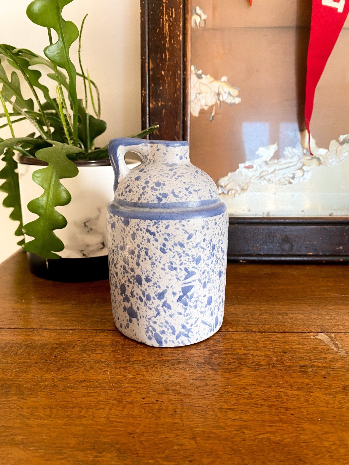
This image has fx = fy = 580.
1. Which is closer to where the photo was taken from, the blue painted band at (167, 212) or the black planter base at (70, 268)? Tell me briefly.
I'd say the blue painted band.
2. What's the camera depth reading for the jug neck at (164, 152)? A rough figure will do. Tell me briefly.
It's about 51 centimeters away.
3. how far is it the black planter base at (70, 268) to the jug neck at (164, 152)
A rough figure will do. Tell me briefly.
roughly 19 centimeters
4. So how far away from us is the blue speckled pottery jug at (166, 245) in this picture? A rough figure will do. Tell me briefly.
The depth is 49 centimeters.
